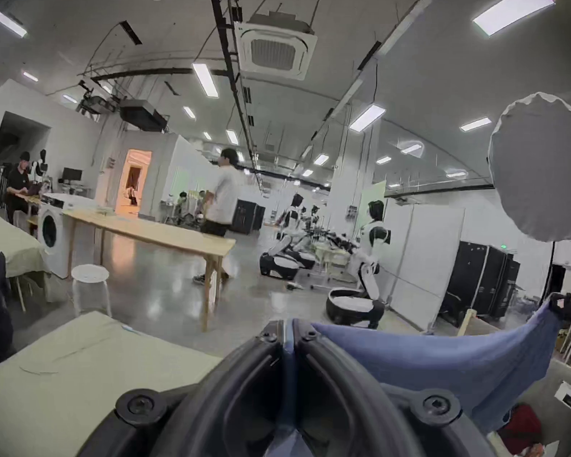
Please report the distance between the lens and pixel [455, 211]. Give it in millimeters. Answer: 2077
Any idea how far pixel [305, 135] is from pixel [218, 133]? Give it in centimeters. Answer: 367.2
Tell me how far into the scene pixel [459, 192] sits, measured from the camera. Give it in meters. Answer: 5.845
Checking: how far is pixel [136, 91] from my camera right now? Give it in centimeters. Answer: 484.8
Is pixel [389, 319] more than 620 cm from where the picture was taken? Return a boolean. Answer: False
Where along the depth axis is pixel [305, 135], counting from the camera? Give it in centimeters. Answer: 826.2
